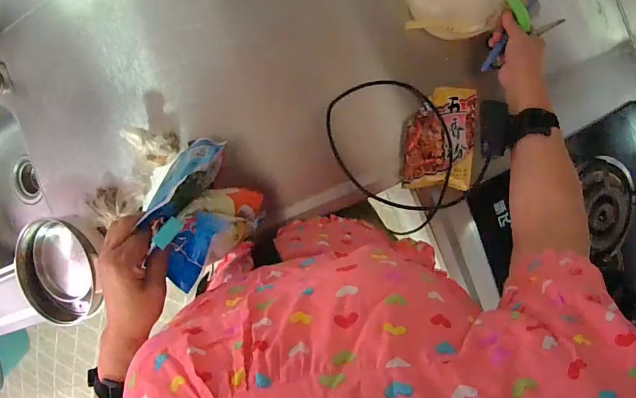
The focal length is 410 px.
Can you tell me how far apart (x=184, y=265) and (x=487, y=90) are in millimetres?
522

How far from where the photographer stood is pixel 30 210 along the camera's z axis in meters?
0.725

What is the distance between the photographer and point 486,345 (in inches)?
8.96

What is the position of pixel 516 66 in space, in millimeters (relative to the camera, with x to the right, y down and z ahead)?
(259, -167, 469)

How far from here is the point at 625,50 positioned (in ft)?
1.865

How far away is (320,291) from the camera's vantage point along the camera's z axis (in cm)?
29.1

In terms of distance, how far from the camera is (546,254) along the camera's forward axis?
1.083 ft

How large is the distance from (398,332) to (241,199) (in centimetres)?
29.6

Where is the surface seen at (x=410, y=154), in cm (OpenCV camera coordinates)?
(13.3, -6.3, 57.7)

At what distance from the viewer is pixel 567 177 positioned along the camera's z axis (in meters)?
0.402

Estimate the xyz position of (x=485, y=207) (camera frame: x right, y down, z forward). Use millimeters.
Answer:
(283, 21, 662)

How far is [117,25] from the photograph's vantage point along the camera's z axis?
54.1 cm

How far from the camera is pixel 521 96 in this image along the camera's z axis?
0.464m

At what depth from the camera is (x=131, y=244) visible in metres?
0.366
